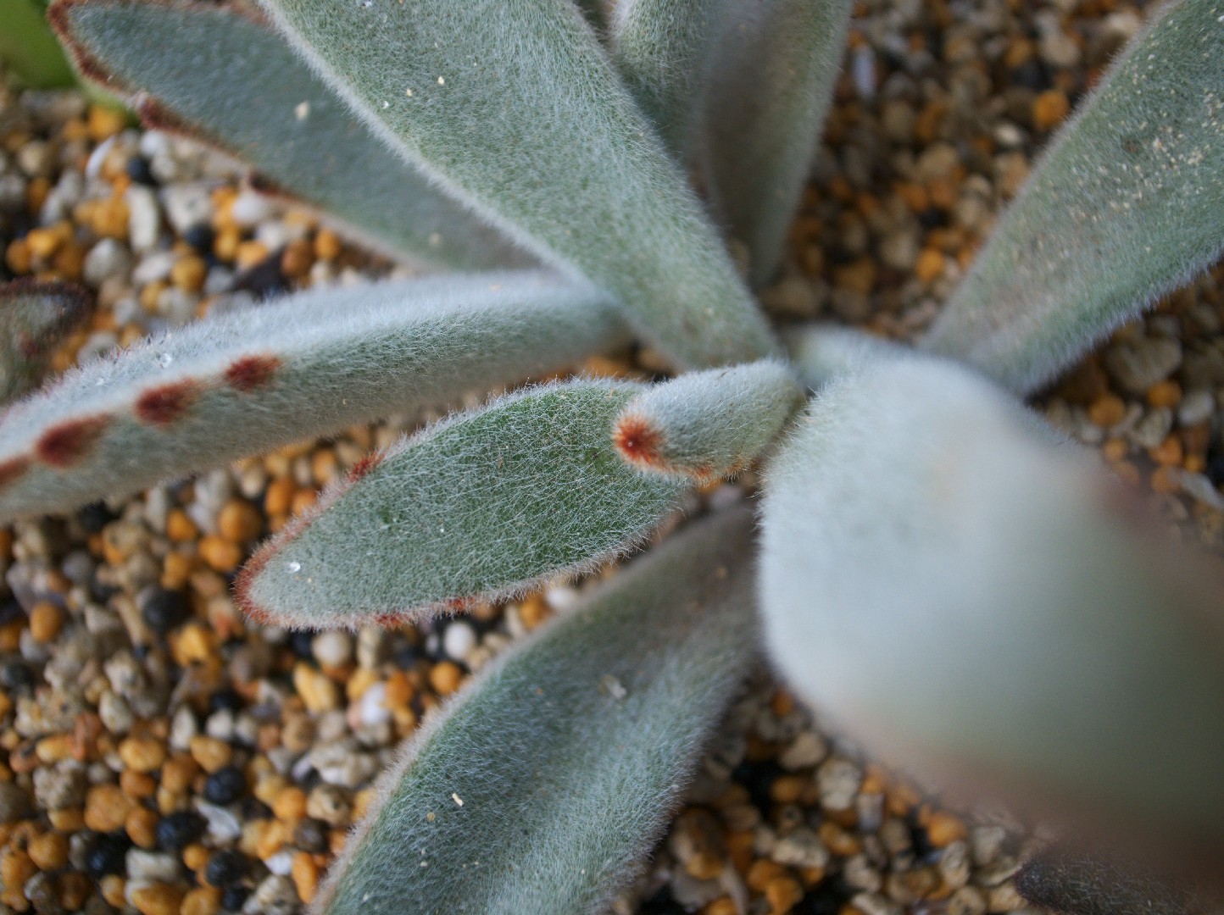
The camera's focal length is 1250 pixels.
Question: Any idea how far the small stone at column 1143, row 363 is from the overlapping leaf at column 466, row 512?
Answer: Straight line: 2.0 inches.

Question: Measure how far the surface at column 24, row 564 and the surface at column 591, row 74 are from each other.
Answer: ~2.2 inches

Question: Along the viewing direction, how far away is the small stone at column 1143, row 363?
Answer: Estimated at 3.5 inches.

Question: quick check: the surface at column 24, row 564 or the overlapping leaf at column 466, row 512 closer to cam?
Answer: That would be the overlapping leaf at column 466, row 512.

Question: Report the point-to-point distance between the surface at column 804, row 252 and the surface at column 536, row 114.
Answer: Roughly 1.3 inches in a straight line.

